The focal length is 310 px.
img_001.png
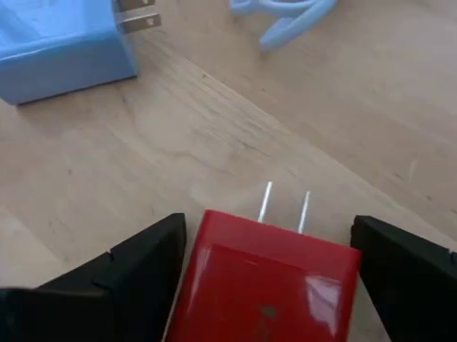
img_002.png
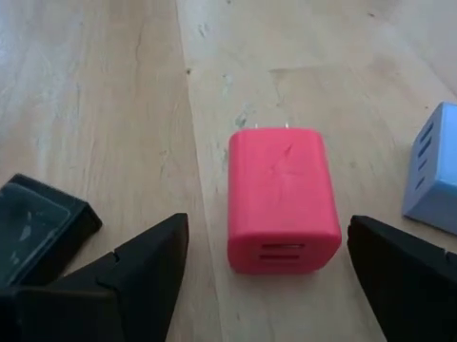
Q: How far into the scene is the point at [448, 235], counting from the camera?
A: Approximately 4.4 inches
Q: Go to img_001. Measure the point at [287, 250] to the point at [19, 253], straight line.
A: Approximately 3.7 inches
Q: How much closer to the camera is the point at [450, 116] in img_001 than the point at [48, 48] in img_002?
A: 2.7 inches
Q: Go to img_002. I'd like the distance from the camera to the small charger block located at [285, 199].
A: Approximately 3.3 inches
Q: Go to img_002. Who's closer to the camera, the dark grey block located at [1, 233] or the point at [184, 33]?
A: The dark grey block located at [1, 233]
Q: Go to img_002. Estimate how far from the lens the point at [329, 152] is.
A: Approximately 5.4 inches
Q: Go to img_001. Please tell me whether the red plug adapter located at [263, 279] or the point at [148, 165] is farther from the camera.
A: The point at [148, 165]
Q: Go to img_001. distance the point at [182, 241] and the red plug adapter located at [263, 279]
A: Approximately 1.3 inches
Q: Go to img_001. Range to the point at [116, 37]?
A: Approximately 4.4 inches
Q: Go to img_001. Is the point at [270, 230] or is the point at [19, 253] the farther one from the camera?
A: The point at [19, 253]
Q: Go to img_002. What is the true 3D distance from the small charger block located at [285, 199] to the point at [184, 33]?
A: Approximately 6.1 inches
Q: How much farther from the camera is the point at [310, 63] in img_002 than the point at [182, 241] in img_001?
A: 3.0 inches
